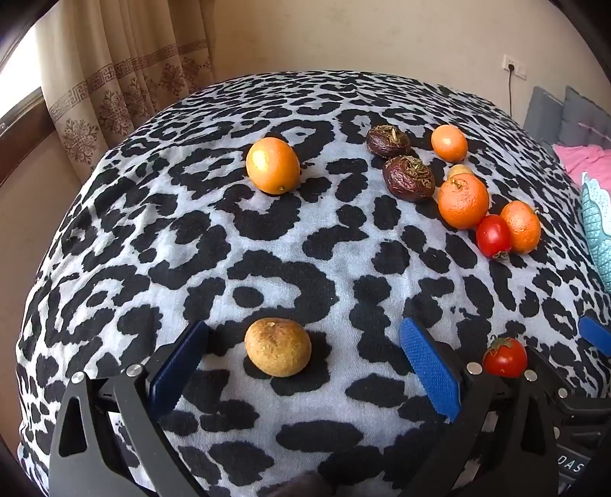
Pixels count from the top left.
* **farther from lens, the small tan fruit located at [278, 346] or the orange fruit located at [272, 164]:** The orange fruit
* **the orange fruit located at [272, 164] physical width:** 1.4 in
